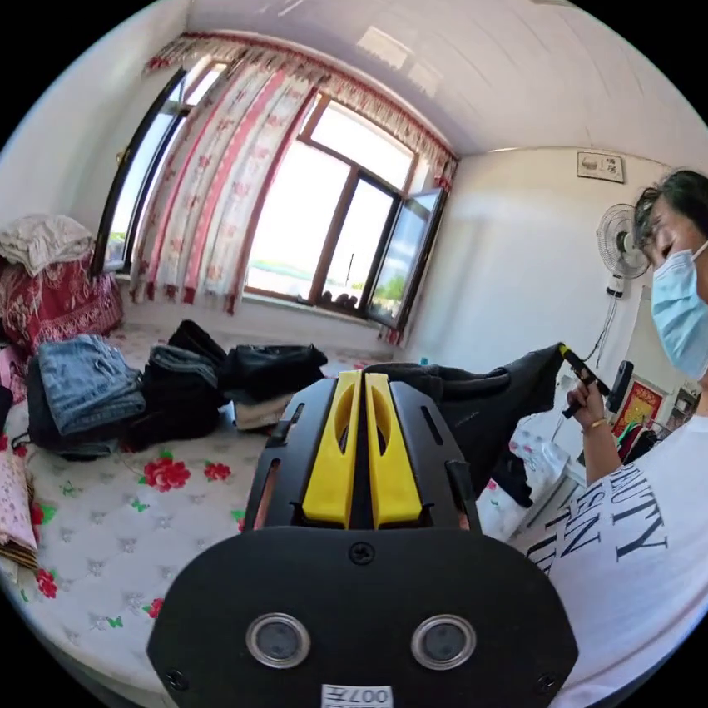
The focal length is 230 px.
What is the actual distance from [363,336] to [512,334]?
4.636 feet

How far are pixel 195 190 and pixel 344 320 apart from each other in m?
1.686

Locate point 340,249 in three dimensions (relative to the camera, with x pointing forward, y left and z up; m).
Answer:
(2.294, 0.146, 1.082)

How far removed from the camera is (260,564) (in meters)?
0.039

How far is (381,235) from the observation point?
2.403 m

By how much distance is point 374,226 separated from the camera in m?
2.375

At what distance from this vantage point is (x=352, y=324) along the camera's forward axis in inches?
90.66

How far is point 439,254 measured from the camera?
215.9cm

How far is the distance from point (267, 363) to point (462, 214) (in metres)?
2.299

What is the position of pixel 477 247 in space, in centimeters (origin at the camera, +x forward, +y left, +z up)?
(182.8, -110.7, 98.9)

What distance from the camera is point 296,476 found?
6.7cm

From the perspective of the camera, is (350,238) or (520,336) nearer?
(520,336)

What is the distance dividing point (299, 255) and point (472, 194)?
5.952 feet

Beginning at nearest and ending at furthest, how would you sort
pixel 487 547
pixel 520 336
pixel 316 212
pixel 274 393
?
pixel 487 547
pixel 274 393
pixel 520 336
pixel 316 212

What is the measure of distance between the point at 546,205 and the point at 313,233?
208.1cm

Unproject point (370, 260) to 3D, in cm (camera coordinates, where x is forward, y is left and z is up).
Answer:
(249.4, -17.5, 103.8)

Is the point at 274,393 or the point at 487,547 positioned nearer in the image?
the point at 487,547

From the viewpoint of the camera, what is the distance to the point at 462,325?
196.1 centimetres

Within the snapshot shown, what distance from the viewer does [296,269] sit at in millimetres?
2118

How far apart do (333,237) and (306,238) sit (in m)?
0.277

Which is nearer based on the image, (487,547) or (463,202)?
(487,547)

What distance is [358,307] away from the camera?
246.5 cm

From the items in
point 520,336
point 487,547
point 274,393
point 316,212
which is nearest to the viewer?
point 487,547
